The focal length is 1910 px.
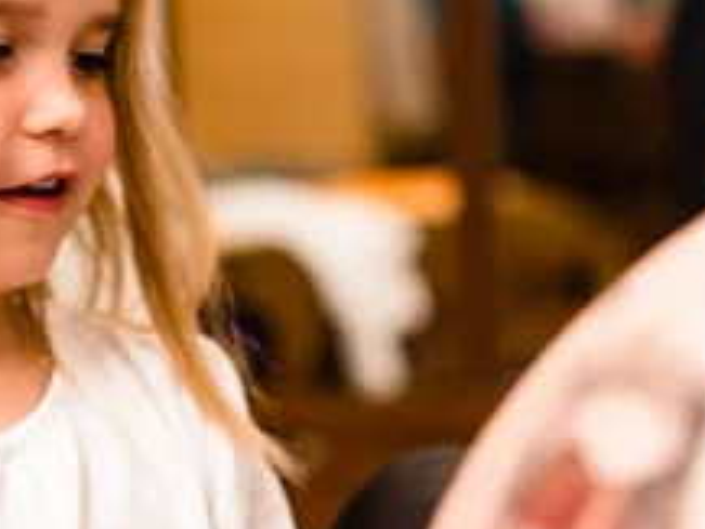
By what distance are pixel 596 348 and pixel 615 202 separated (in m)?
3.42

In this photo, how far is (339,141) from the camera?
4.24 metres

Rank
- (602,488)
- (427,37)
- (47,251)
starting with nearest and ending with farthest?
(602,488) < (47,251) < (427,37)

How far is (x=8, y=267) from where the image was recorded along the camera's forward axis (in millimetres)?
867

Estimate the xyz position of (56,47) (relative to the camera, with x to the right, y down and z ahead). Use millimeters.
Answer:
(-134, -98, 863)

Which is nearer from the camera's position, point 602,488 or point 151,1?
point 602,488

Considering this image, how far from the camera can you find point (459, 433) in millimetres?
3592

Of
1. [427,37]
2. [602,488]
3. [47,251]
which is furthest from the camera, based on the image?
[427,37]

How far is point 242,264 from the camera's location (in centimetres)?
342

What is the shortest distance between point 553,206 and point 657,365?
332 centimetres

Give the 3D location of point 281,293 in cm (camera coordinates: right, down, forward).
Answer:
(-13, 5, 349)

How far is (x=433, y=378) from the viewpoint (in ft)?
12.0

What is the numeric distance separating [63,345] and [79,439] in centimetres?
8

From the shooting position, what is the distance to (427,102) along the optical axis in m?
3.98

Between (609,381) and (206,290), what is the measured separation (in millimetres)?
448

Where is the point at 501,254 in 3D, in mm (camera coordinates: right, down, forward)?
(286, -18, 3662)

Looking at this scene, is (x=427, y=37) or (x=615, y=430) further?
(x=427, y=37)

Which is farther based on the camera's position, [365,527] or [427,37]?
[427,37]

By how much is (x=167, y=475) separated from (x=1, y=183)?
168mm

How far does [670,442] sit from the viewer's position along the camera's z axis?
1.90ft

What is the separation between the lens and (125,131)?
0.98 m

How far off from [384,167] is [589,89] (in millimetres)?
470

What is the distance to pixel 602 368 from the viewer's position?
622 mm
